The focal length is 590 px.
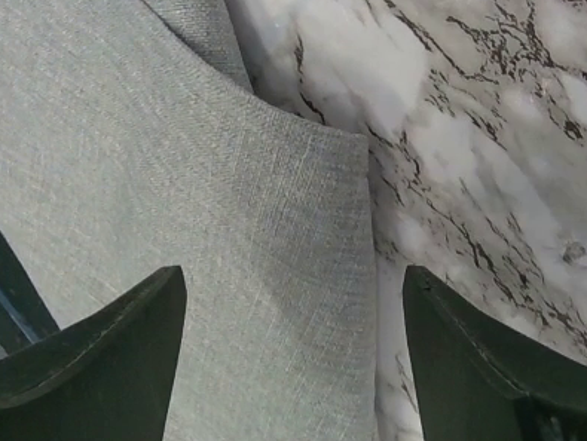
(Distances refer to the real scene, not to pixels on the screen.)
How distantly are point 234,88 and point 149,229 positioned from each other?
0.07 m

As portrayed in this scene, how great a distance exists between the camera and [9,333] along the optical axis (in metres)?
0.42

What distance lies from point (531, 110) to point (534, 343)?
0.212 feet

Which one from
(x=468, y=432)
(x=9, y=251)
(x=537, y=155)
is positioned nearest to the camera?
(x=468, y=432)

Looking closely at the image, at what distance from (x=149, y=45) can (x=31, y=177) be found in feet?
0.37

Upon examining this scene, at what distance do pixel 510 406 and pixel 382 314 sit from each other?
131 mm

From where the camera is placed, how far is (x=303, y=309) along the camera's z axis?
190mm

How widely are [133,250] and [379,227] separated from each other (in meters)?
0.10

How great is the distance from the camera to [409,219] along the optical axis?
0.563 ft

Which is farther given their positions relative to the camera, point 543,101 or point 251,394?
point 251,394

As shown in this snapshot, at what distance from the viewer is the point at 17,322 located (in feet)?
1.32

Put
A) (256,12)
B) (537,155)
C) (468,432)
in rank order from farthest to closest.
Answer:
1. (256,12)
2. (537,155)
3. (468,432)

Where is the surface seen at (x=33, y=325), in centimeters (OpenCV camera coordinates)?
(-17.4, 7.1, 39.9)

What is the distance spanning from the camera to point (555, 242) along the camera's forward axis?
0.15 meters

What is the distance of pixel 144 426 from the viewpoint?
0.380 ft

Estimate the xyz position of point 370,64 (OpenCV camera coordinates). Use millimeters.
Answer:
(21, -42, 154)

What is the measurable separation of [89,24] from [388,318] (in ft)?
0.47

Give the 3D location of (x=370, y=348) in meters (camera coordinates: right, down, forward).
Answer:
(0.025, 0.041, 0.190)

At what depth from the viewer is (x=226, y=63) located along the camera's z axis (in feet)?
0.56

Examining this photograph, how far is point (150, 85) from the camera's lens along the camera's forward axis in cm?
19.1

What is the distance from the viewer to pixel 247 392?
0.22m

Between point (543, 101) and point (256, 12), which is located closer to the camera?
point (543, 101)

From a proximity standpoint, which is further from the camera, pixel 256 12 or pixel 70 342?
pixel 256 12
